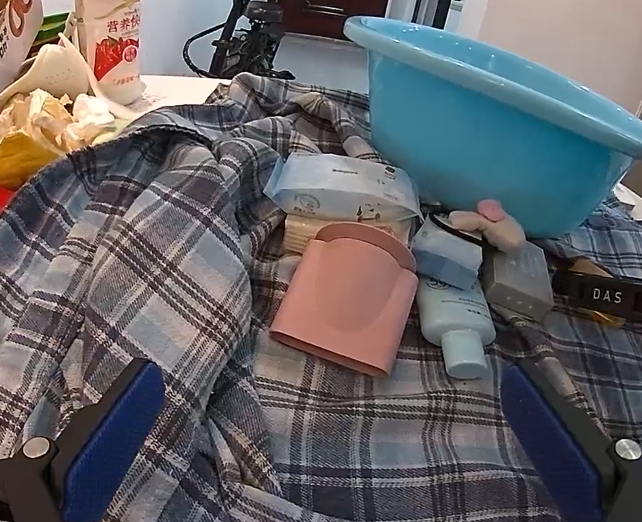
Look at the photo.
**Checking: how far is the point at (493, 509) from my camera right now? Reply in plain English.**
Relative to the camera, the point at (493, 509) sits at a depth of 14.5 centimeters.

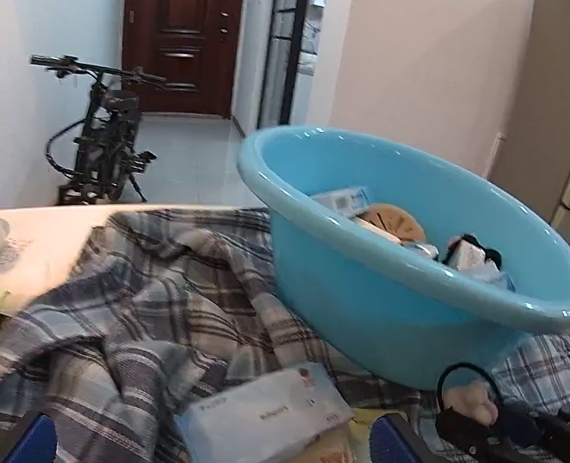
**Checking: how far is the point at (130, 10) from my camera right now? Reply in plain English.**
Relative to the camera, the point at (130, 10) sits at a depth of 308.1 centimeters.

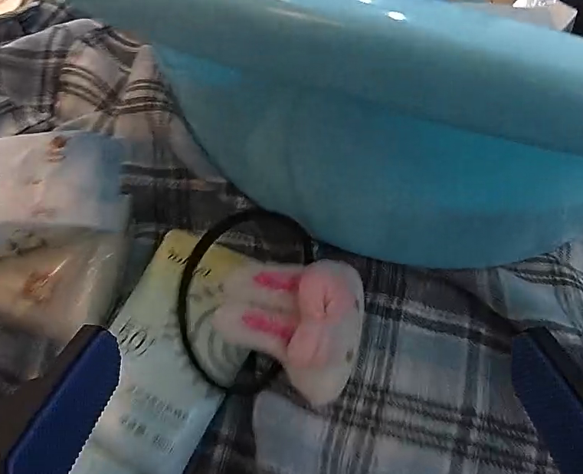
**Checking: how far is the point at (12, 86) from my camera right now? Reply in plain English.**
Relative to the camera, the point at (12, 86) sits at a depth of 21.2 centimeters.

